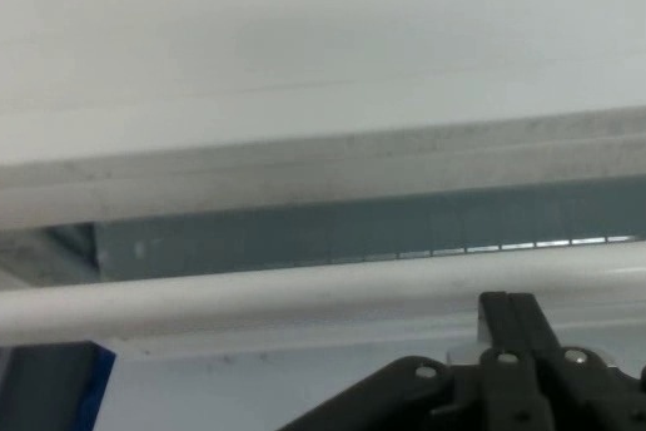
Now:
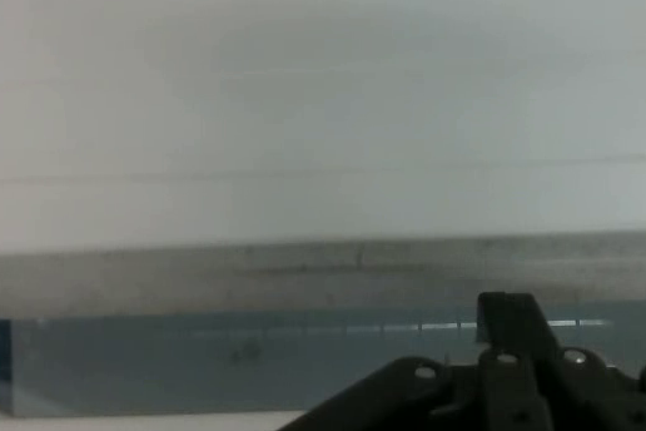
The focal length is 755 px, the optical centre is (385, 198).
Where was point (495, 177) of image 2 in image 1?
[534, 72]
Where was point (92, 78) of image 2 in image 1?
[211, 16]
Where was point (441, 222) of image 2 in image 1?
[494, 109]
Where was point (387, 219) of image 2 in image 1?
[451, 109]
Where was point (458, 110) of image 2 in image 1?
[502, 24]
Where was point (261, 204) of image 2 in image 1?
[352, 104]
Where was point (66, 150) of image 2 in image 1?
[198, 72]
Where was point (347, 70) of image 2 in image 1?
out of view
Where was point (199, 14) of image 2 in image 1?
out of view
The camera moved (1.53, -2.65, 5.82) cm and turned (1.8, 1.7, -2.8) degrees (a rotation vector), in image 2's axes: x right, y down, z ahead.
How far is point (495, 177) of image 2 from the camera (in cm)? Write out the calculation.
In image 1: (534, 72)
Lens distortion: small
Without the rotation = (534, 72) rotated by (-1.8, -1.7, 2.8) degrees = (516, 104)
Shift in y = 104 − 177 = -73 px
Pixels from centre = 104 − 198 = -94 px
Depth = (focal length × move down − pixels from centre × move ahead) / shift = (755 × (-2.65) − (-94) × 5.82) / (-73) = (-2000.75 − (-547.08)) / (-73) = -1453.67 / (-73) = 19.9 cm
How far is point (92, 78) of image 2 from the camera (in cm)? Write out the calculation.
In image 1: (211, 16)
Lens distortion: small
Without the rotation = (211, 16) rotated by (-1.8, -1.7, 2.8) degrees = (197, 31)
Shift in x = 197 − 92 = 105 px
Pixels from centre = 197 − 385 = -188 px
Depth = (focal length × move right − pixels from centre × move ahead) / shift = (755 × 1.53 − (-188) × 5.82) / 105 = (1155.15 − (-1094.16)) / 105 = 2249.31 / 105 = 21.4 cm
